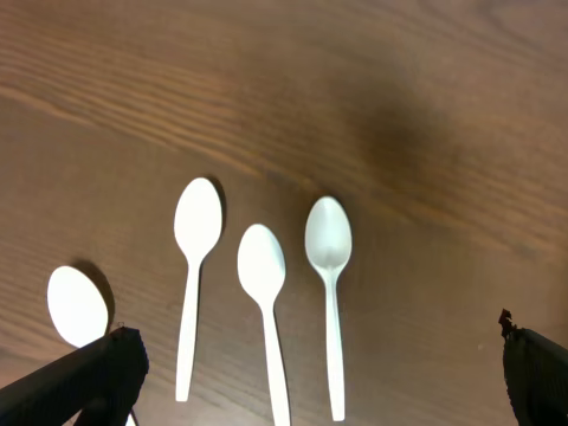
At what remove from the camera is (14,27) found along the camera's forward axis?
0.385 meters

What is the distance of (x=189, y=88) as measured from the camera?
36.1 cm

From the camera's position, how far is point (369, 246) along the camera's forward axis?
0.314 meters

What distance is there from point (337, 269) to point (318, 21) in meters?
0.245

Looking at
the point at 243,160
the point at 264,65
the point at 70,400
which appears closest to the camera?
the point at 70,400

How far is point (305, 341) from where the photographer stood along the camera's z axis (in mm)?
295

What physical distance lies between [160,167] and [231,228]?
8.3cm

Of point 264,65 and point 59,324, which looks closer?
point 59,324

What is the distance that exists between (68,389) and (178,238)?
24.9 cm

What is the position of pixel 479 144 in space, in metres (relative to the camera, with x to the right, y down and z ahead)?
(0.179, -0.062, 0.336)

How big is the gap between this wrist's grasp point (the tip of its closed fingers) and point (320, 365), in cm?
21.3

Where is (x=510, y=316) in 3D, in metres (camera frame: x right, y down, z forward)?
(0.182, 0.084, 0.292)

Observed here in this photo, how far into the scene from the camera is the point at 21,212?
13.09 inches

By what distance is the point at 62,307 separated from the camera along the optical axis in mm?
302

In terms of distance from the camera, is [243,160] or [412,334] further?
[243,160]

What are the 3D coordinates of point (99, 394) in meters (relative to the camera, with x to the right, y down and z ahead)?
(-0.038, 0.038, 0.083)

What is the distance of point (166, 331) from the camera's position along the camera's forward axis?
30.2 cm

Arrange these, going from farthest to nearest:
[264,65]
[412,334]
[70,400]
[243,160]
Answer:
[264,65] → [243,160] → [412,334] → [70,400]

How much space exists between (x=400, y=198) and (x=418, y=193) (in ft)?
0.054

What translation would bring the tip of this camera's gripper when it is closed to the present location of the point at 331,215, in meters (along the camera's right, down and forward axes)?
(0.031, -0.032, 0.213)

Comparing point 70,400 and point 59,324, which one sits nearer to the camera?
point 70,400

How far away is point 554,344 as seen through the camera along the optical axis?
75mm

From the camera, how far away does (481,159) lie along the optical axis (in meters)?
0.332

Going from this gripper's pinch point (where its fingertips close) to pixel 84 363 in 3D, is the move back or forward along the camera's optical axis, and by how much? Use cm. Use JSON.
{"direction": "back", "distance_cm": 1.7}

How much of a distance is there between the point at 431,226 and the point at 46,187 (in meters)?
0.324

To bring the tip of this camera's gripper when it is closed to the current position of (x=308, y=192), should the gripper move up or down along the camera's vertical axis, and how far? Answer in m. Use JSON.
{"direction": "up", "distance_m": 0.052}

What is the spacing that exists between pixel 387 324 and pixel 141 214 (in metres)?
0.219
